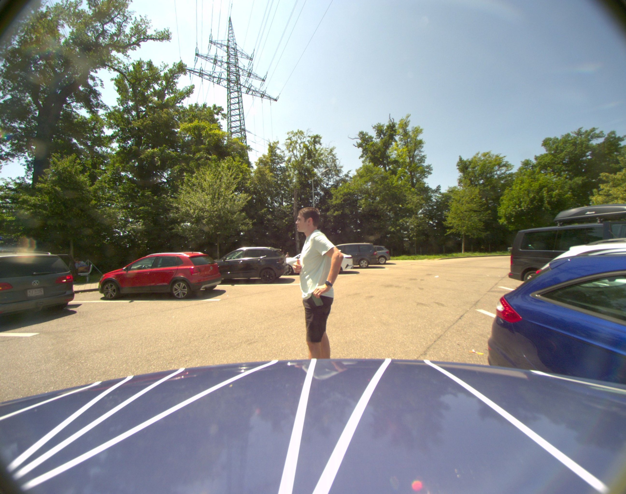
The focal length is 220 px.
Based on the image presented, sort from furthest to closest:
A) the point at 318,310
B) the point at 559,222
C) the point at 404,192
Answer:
the point at 404,192, the point at 559,222, the point at 318,310

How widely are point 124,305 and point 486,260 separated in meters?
25.0

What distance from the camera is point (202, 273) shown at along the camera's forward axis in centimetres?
715

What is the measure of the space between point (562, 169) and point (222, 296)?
226 ft

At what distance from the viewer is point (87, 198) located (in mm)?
11882

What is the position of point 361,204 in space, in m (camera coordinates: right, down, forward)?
(6.04, -5.72, 27.78)

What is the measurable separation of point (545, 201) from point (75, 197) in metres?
38.9

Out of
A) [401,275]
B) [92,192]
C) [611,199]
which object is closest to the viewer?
[401,275]

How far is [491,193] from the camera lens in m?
38.7

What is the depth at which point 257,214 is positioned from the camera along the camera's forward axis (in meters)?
23.2

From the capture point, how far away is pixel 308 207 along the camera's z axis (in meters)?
31.9

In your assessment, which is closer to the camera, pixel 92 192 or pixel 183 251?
pixel 92 192

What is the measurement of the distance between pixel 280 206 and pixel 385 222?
13.3 meters

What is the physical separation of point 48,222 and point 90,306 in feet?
27.5

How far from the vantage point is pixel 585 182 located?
44.7 m

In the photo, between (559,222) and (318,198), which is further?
(318,198)

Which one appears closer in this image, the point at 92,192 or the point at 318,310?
the point at 318,310

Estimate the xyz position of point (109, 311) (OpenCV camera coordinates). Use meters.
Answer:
(-5.83, 1.76, 6.25)

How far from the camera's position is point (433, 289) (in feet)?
26.2

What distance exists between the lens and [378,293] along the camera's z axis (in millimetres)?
7556

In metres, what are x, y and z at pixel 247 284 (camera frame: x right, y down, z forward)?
(-3.09, 1.63, 10.16)

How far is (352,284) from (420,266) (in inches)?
352

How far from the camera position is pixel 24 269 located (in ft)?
18.0
